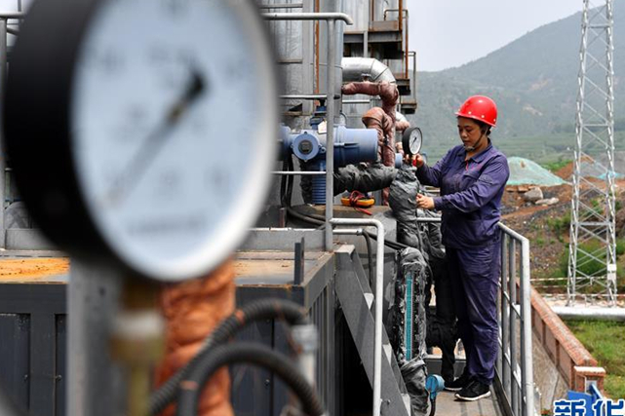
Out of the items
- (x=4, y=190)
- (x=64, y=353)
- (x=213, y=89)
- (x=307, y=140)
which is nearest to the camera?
(x=213, y=89)

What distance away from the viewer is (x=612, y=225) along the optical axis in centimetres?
3064

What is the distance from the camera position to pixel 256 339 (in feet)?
12.0

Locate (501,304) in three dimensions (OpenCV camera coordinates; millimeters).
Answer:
(1521, 776, 6865)

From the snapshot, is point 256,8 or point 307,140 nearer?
point 256,8

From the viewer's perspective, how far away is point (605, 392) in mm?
18854

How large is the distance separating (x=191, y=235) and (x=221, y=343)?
0.39 metres

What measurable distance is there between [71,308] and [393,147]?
6.71 m

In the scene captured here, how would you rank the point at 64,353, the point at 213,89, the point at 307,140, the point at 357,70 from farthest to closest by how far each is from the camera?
the point at 357,70
the point at 307,140
the point at 64,353
the point at 213,89

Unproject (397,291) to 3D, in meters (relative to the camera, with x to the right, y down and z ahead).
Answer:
(0.60, 0.59, 6.05)

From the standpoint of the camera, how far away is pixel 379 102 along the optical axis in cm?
1675

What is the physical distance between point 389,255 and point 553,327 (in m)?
11.5

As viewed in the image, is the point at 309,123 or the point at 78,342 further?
the point at 309,123

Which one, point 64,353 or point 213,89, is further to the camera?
point 64,353

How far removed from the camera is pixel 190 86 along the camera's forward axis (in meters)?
1.49

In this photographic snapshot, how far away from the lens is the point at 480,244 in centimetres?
619

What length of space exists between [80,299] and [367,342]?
11.8 feet

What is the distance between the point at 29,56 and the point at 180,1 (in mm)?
307

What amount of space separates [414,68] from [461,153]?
56.8ft

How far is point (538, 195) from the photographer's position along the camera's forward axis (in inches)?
1942

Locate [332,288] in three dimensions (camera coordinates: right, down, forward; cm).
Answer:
(12, 48, 503)

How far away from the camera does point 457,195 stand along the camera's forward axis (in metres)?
6.10

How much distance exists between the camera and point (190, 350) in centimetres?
187
